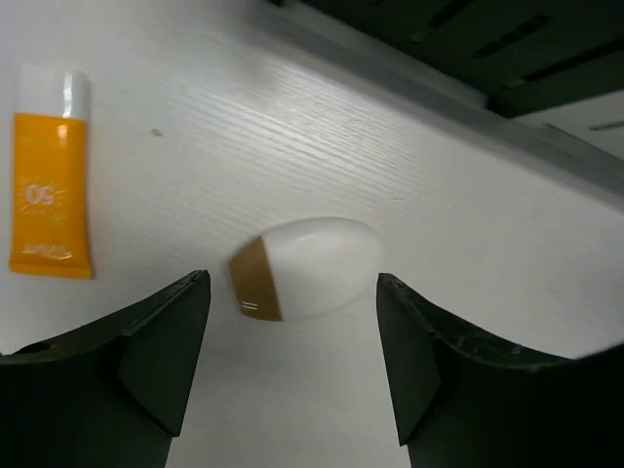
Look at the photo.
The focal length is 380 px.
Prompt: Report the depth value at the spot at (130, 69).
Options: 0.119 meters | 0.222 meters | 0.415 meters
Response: 0.222 meters

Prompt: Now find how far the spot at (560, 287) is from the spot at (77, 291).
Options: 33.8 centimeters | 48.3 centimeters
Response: 33.8 centimeters

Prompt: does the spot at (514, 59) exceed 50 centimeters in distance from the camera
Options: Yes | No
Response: No

